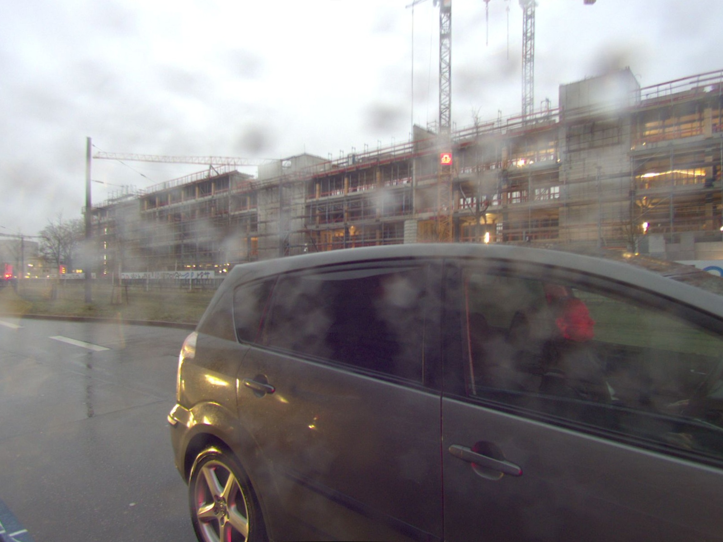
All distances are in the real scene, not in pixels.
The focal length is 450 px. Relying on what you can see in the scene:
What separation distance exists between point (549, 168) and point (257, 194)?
45331 millimetres

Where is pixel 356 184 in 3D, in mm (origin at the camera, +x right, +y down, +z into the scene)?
(-769, -12304, 65787)

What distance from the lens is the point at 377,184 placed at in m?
57.0

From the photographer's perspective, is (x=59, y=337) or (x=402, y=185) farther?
(x=402, y=185)

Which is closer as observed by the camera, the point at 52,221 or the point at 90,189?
the point at 90,189

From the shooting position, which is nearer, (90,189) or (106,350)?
(106,350)

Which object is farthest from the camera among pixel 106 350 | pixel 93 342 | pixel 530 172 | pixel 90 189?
pixel 530 172

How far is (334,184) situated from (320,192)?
10.9 feet

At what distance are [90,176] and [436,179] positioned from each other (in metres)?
35.7

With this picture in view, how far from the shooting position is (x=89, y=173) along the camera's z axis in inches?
1044

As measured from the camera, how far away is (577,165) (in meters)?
42.5

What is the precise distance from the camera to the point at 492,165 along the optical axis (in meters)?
10.2

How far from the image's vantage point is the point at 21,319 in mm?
15017

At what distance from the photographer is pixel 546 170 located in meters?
44.6

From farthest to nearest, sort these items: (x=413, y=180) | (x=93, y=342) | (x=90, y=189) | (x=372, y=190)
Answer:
(x=372, y=190), (x=413, y=180), (x=90, y=189), (x=93, y=342)

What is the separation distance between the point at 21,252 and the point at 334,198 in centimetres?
3658

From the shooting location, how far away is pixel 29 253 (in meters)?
36.3

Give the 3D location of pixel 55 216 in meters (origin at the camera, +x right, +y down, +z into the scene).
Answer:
(-20.59, -3.56, 29.39)

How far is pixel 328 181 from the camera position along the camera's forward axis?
64.5 metres

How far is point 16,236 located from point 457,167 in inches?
1544

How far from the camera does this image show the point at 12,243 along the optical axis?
3549 cm

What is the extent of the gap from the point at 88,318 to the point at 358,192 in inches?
1866

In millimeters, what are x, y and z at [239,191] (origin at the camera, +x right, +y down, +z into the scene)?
(-20654, -13132, 75544)
